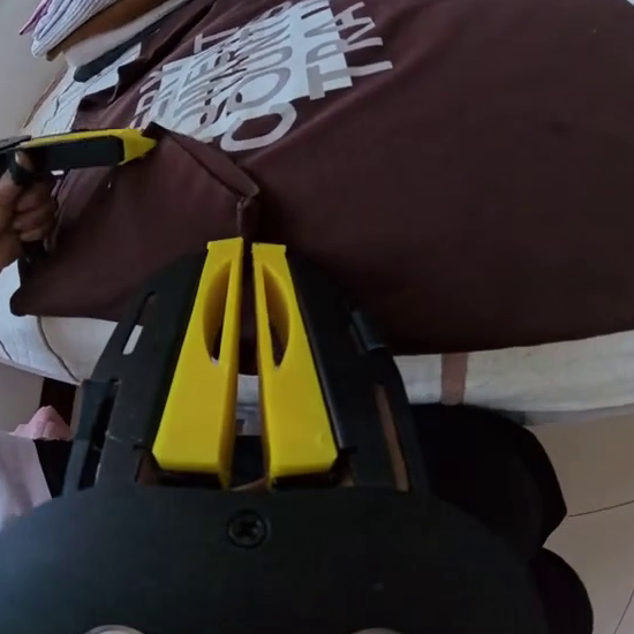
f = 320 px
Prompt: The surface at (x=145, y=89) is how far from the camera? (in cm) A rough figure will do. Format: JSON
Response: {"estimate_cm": 35}

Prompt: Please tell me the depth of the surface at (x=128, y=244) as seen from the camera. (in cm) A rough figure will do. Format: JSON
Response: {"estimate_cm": 25}

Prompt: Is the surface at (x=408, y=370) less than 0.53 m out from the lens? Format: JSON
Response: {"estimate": true}

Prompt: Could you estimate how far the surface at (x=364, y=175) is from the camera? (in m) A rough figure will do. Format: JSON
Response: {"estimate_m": 0.20}

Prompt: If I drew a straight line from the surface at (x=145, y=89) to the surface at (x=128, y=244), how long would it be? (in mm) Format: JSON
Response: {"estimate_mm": 291}

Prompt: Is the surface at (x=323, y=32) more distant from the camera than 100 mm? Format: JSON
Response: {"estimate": true}

